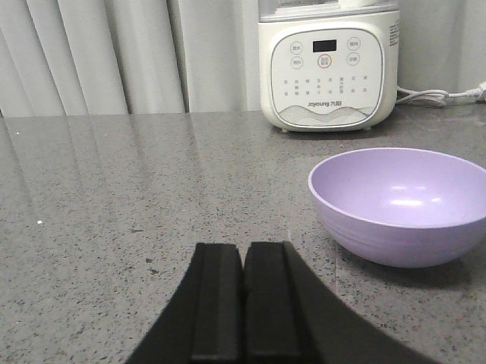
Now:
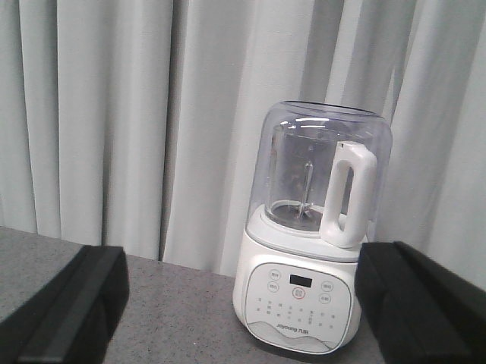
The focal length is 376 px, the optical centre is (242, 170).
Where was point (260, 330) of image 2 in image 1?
[292, 116]
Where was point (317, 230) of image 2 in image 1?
[336, 0]
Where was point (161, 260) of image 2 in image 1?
[188, 111]
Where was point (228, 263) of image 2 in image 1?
[254, 96]
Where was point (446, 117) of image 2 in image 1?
out of view
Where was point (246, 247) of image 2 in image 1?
[263, 35]
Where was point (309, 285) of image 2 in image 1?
[334, 48]
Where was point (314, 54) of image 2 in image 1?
out of view
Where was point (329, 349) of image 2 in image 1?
[366, 117]
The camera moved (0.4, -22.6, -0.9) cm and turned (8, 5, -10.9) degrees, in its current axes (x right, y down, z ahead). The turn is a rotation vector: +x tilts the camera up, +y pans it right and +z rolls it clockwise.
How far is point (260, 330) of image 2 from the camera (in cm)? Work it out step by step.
In image 1: (292, 116)
Lens distortion: small
With the camera's turn undone = (292, 116) rotated by (-8, -5, 10.9) degrees = (263, 176)
Parallax in y = 176 - 330 = -154 px
Pixels from centre = 176 - 170 = 6 px
Depth = (focal length × move down - pixels from centre × move ahead) / parallax = (376 × (-22.6) - 6 × (-0.9)) / (-154) = (-8497.6 - (-5.4)) / (-154) = -8492.2 / (-154) = 55.1 cm
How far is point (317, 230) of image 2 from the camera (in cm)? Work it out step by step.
In image 1: (336, 0)
Lens distortion: small
With the camera's turn undone = (336, 0) rotated by (-8, -5, 10.9) degrees = (322, 78)
Parallax in y = 78 - 230 = -152 px
Pixels from centre = 78 - 170 = -92 px
Depth = (focal length × move down - pixels from centre × move ahead) / parallax = (376 × (-22.6) - (-92) × (-0.9)) / (-152) = (-8497.6 - 82.8) / (-152) = -8580.4 / (-152) = 56.4 cm
